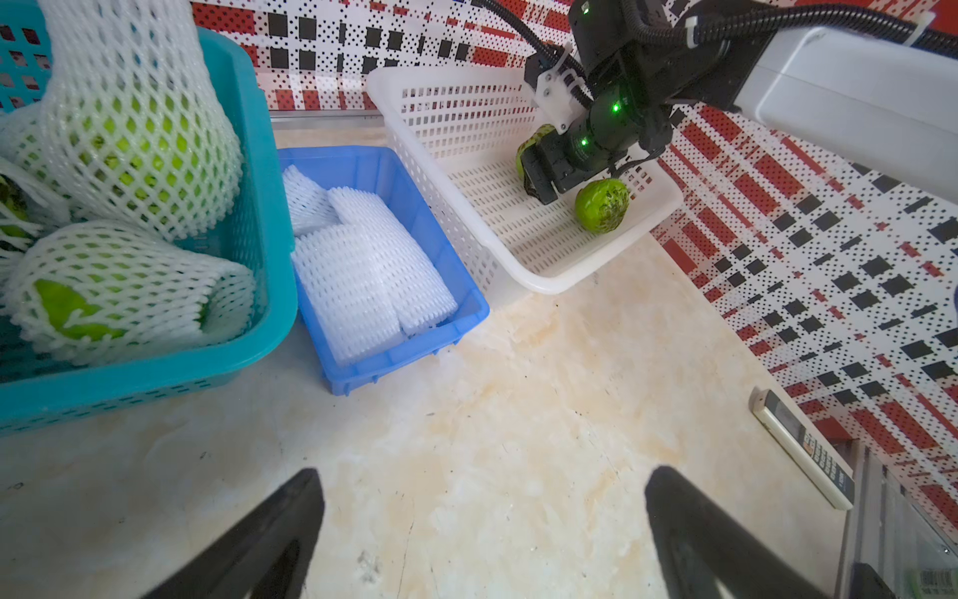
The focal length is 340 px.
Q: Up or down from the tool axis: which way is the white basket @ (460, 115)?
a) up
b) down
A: a
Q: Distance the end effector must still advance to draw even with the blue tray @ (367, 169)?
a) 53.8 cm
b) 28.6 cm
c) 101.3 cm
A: b
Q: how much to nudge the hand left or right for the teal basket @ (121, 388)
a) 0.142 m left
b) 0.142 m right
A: a
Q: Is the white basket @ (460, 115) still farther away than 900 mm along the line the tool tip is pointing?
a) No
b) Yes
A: a
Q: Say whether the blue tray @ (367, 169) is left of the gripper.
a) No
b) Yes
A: b
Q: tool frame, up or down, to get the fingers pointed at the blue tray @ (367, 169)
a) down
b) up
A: b
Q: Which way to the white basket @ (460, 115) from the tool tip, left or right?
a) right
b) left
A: b
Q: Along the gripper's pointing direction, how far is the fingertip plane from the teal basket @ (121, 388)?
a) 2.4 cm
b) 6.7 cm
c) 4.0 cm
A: c
